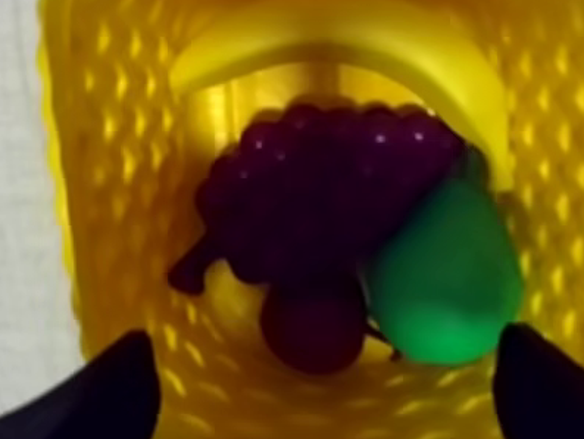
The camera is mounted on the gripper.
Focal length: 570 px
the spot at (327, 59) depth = 9.1 in
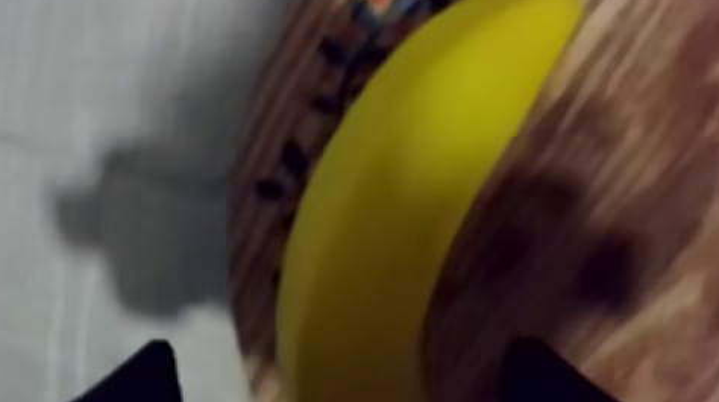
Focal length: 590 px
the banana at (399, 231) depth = 4.3 in
